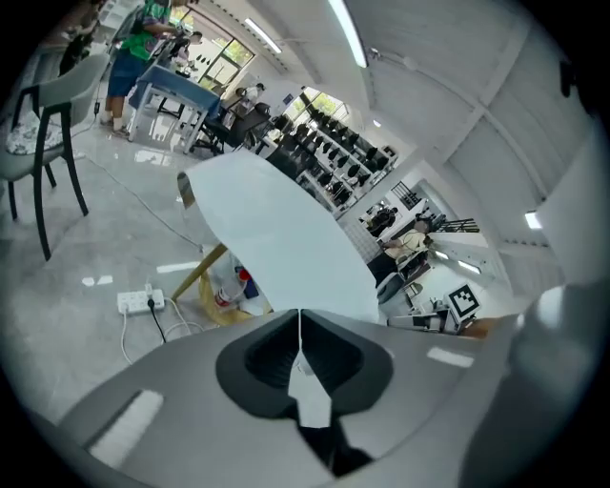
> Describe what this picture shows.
A tilted fisheye view from a gripper holding something thin and white, in a bright room with a grey floor, chairs, tables, shelves of dark items and several people.
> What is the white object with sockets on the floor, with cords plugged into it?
A power strip
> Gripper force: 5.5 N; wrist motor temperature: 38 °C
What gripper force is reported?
5.5 N
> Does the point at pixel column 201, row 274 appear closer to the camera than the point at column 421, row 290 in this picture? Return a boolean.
true
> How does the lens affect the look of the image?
Fisheye distortion with dark corners
